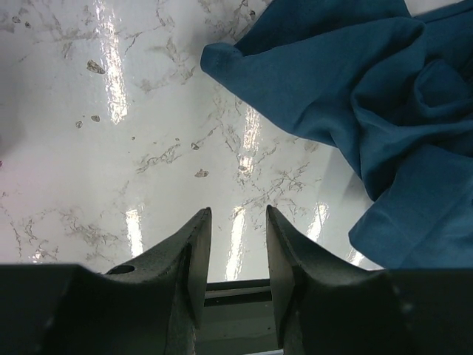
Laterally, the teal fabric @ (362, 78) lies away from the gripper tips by 85 mm to the right.
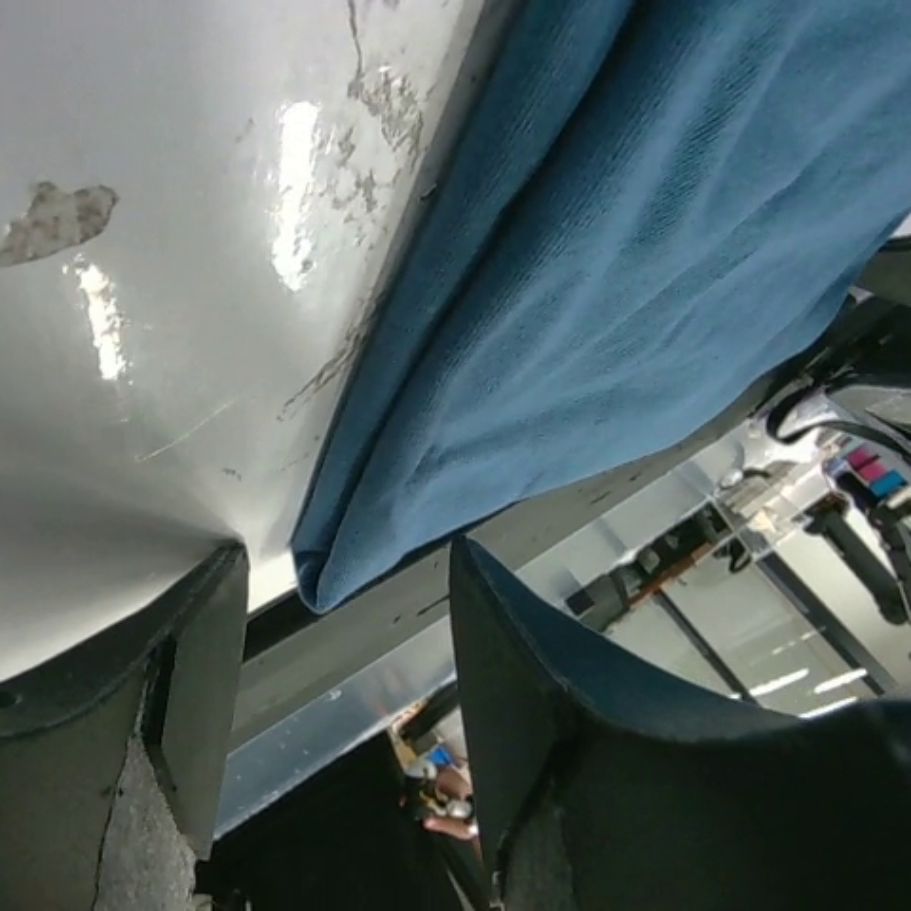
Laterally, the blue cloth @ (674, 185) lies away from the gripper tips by 43 mm to the right.
